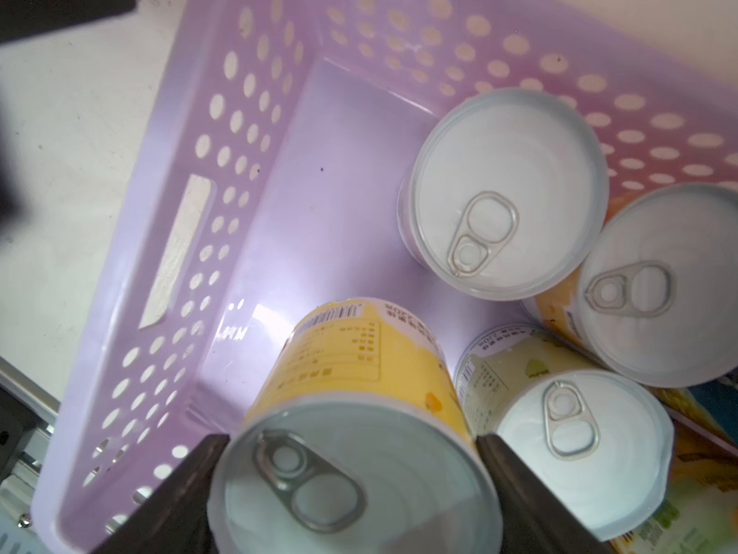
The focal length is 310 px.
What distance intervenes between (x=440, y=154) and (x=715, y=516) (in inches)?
6.61

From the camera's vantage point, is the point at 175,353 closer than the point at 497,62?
No

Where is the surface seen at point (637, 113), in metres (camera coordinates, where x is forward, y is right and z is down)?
(0.122, 0.102, -0.058)

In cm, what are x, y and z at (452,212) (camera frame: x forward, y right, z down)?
(12.7, 3.4, -2.4)

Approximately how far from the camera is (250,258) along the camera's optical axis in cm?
19.3

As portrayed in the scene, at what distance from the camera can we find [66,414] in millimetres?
120

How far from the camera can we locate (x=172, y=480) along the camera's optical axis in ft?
0.232

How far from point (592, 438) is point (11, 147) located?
0.359 metres

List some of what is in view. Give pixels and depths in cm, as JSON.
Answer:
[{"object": "basket", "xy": [158, 334], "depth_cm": 14.6}, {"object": "yellow can", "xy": [361, 369], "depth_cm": 7.5}]

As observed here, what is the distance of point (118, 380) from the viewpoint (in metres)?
0.131

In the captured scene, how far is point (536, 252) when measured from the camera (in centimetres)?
12.9

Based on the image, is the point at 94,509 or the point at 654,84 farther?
the point at 94,509

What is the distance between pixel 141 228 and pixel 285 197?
0.294 feet

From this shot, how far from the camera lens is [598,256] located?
0.423 feet

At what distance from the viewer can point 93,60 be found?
0.594 ft

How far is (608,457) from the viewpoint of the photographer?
138 mm

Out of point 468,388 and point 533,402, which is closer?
point 533,402

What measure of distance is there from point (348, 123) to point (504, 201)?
4.05 inches
